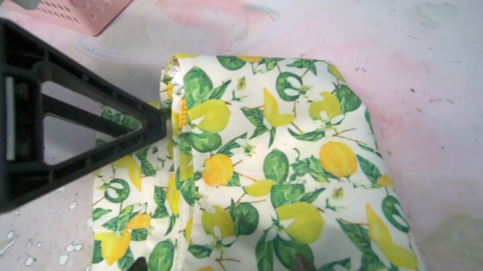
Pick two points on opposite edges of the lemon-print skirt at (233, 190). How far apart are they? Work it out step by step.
Physical size ≈ 20.6 cm
Edge pixels: (94, 190), (394, 190)
Apparent size = 394 − 94 = 300 px
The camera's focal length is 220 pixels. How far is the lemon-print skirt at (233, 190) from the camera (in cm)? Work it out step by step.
Distance from the camera = focal length × physical size / apparent size = 220 × 20.6 / 300 = 15.1 cm
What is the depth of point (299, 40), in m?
0.24
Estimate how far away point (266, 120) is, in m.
0.15
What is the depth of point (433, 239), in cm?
14.3
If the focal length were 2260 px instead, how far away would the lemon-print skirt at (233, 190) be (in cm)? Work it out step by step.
Distance from the camera = focal length × physical size / apparent size = 2260 × 20.6 / 300 = 155.2 cm
